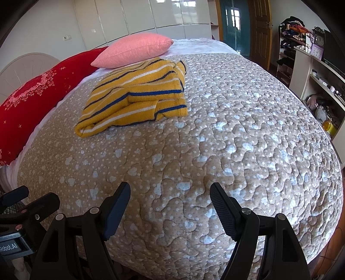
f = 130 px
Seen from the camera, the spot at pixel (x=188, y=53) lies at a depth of 51.6 cm.
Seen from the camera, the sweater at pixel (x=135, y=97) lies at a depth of 17.5 cm.
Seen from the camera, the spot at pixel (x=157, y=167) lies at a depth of 15.0 cm.
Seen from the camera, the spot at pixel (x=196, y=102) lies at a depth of 21.8 cm.
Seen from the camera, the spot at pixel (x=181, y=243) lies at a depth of 10.3 cm.
